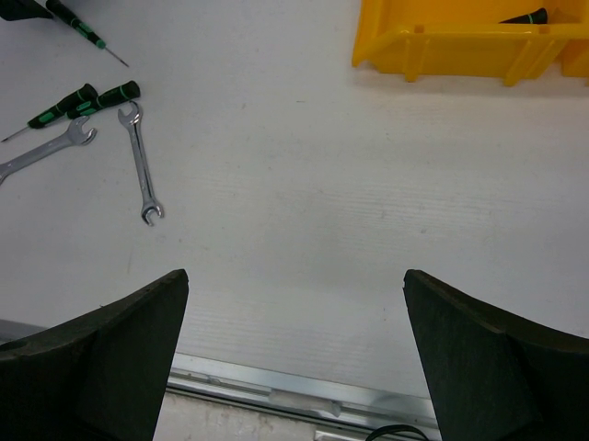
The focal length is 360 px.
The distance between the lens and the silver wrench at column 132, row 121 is 41.2 centimeters.
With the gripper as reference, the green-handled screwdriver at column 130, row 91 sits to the left.
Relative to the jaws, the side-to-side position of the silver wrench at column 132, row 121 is 18.7 centimeters to the left.
